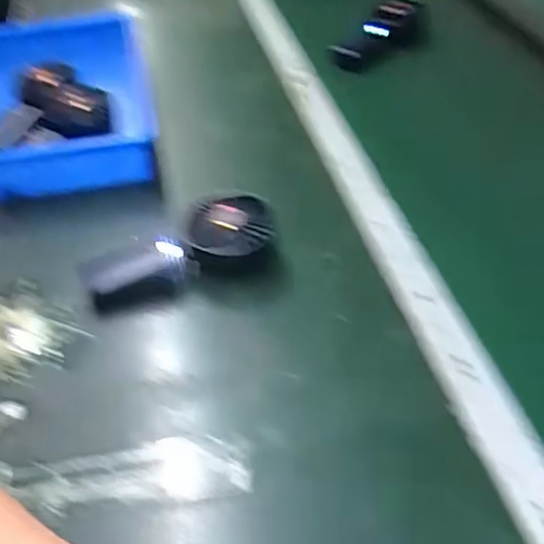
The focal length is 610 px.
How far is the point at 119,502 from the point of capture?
1.351 ft

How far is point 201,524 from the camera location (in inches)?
16.32

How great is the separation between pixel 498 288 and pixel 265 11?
2.393ft

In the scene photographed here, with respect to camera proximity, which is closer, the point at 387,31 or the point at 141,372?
the point at 141,372

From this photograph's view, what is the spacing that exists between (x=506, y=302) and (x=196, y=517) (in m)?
1.057

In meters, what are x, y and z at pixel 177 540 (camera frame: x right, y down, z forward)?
(-0.065, 0.185, 0.410)

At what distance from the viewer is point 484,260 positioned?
1.278m

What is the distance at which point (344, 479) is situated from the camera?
0.430 meters

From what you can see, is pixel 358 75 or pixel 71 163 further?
pixel 358 75

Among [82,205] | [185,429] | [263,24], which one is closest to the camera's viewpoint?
[185,429]

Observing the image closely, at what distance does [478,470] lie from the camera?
1.415 ft

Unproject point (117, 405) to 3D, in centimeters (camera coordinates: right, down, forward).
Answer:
(-12.2, 10.5, 47.1)

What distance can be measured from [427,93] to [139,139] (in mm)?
550

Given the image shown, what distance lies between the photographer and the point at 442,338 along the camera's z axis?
521 mm

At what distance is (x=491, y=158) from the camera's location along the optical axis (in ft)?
3.641

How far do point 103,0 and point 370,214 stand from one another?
0.993 meters

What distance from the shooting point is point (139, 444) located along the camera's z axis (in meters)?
0.448

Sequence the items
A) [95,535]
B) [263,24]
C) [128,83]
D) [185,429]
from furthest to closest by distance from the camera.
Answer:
[263,24] → [128,83] → [185,429] → [95,535]

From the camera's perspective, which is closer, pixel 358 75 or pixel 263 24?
pixel 358 75

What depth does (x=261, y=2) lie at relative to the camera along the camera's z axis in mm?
1213

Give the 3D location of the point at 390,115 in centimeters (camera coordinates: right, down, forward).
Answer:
(20.9, -27.6, 110.3)

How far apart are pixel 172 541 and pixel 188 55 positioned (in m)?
0.967

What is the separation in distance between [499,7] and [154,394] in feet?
3.152
